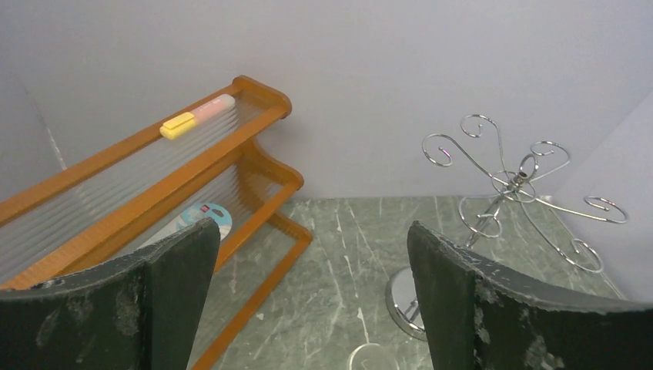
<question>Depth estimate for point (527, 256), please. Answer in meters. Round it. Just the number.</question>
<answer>0.77</answer>
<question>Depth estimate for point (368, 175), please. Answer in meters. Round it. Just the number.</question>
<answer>0.77</answer>
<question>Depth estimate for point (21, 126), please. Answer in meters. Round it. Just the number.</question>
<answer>0.50</answer>
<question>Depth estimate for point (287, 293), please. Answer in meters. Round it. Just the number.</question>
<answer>0.61</answer>
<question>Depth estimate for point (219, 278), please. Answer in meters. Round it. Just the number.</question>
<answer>0.60</answer>
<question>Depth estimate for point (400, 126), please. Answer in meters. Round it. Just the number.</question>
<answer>0.68</answer>
